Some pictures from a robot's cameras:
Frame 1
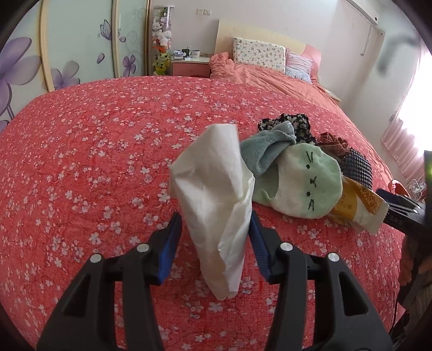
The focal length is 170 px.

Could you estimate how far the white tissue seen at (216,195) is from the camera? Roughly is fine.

roughly 4 inches

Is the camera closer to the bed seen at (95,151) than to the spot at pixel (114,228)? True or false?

false

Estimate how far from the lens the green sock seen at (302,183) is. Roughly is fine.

roughly 6 inches

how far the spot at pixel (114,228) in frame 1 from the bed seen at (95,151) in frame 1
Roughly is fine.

roughly 4 inches

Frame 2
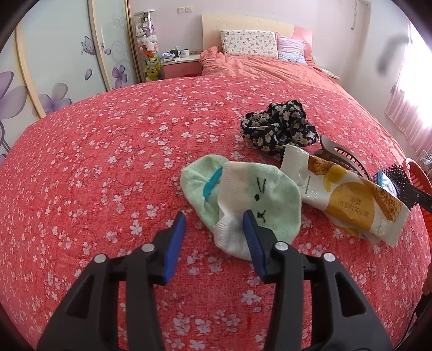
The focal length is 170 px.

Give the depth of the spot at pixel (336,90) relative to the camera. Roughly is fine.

roughly 43 inches

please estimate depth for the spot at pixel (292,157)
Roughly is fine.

roughly 5 inches

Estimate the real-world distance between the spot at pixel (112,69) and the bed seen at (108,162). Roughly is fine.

roughly 64 inches

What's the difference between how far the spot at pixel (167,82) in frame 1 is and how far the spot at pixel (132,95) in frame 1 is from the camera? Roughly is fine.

roughly 2 inches

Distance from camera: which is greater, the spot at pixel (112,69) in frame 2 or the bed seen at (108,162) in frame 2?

the spot at pixel (112,69) in frame 2

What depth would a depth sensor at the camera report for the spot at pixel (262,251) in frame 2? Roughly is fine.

roughly 3 inches

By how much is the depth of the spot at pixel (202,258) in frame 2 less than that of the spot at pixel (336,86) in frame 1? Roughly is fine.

72 inches

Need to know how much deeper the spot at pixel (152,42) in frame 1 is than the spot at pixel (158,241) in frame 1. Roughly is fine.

roughly 53 inches

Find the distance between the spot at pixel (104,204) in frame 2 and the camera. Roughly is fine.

roughly 5 inches

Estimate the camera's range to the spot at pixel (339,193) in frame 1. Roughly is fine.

roughly 5 inches

